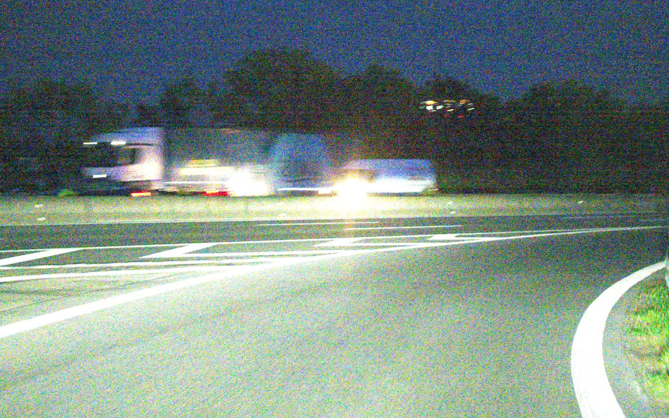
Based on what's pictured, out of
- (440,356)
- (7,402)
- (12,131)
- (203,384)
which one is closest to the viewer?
(7,402)

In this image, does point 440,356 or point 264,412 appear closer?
point 264,412

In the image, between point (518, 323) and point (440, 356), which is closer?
point (440, 356)

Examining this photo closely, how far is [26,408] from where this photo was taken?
8283 mm

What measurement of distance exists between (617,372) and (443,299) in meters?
5.95

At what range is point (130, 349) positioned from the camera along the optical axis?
37.0 ft

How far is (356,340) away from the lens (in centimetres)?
1262

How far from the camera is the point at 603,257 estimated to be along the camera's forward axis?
2683 cm

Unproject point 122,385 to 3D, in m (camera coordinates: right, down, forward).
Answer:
(-1.50, 1.24, 9.39)

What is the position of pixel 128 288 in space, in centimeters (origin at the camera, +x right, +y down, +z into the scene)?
(-258, 99, 1659)

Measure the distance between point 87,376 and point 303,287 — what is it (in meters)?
8.22

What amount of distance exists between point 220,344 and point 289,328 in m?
1.47

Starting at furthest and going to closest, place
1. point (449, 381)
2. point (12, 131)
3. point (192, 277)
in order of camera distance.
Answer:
point (12, 131) > point (192, 277) > point (449, 381)

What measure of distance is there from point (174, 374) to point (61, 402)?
60.5 inches

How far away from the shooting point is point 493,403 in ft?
30.4

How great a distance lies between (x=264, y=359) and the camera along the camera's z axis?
441 inches

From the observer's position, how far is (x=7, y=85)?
71130mm

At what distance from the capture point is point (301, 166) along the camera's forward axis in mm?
66258

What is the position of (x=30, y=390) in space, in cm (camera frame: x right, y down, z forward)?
(-204, 121, 893)

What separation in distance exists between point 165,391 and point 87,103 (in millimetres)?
69110

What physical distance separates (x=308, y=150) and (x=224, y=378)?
57.0 m

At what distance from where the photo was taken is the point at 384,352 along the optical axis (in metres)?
11.9

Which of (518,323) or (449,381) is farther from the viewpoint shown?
(518,323)
